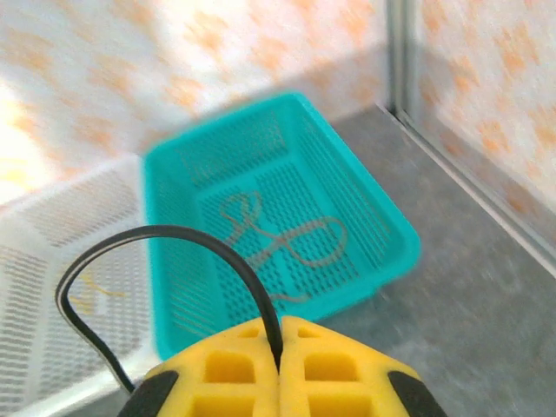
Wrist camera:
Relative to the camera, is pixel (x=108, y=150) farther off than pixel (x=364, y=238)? Yep
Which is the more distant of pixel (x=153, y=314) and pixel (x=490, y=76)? Pixel (x=490, y=76)
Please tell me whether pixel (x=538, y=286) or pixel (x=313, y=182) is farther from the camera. Pixel (x=313, y=182)
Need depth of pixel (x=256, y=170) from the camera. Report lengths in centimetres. 57.5 cm
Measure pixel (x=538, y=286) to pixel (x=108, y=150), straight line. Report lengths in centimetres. 59.7 cm
